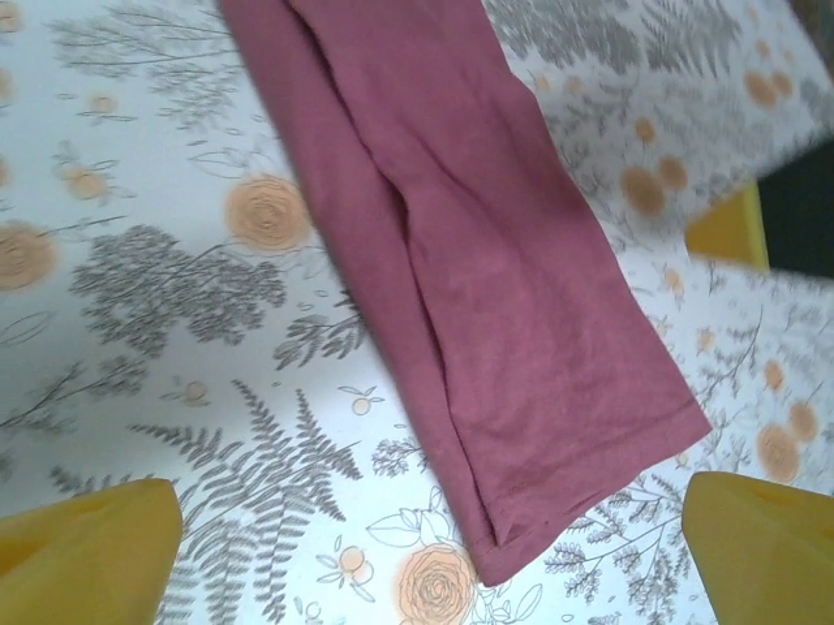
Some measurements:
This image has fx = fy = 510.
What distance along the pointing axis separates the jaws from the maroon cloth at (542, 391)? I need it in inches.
6.5 in

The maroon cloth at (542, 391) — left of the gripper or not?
no

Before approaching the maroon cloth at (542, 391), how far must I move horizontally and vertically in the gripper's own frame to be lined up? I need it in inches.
right by 2.5 in / down by 3.5 in

